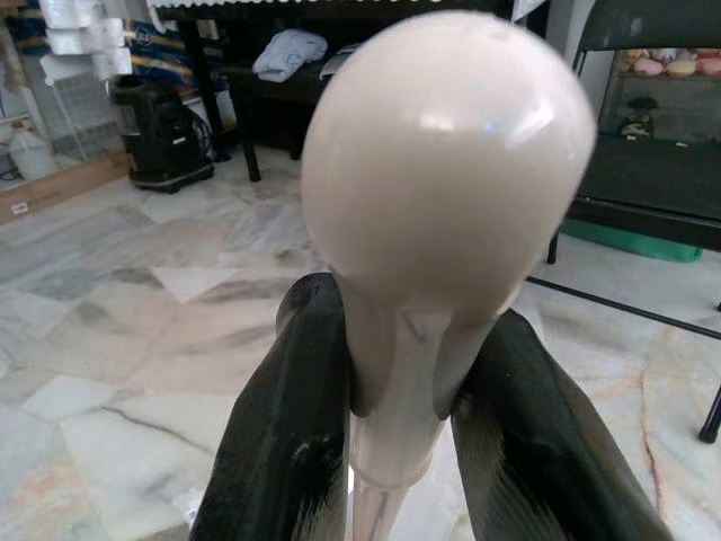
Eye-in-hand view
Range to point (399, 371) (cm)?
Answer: 6.9 cm
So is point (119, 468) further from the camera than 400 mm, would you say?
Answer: yes
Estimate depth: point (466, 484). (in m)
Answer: 0.076 m
